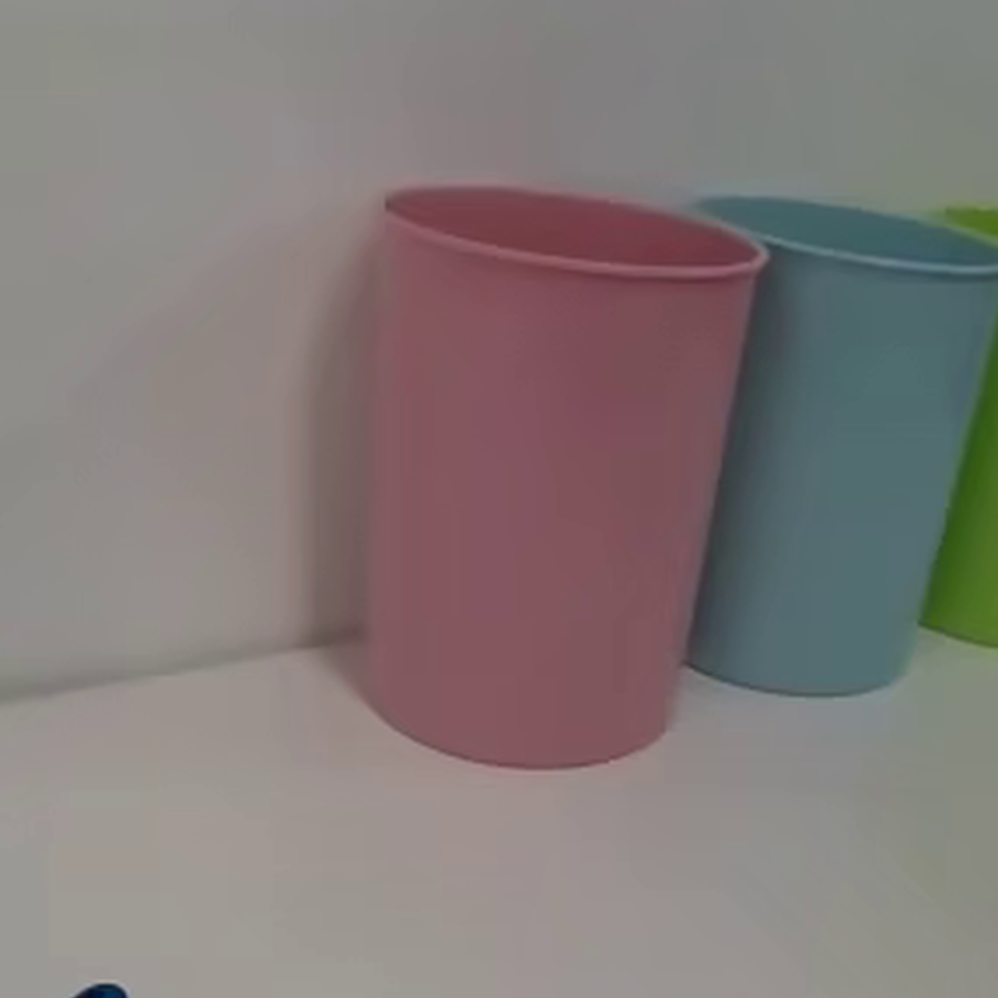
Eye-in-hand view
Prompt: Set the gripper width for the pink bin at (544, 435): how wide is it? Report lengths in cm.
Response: Somewhere near 13.8 cm.

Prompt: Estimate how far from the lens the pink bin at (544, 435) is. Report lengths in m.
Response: 0.505 m.

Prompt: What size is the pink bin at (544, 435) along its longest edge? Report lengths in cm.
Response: 24.8 cm, roughly.

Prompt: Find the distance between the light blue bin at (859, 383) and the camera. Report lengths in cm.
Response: 59.1 cm or so.

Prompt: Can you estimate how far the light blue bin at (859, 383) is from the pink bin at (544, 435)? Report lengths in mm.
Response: Roughly 158 mm in a straight line.

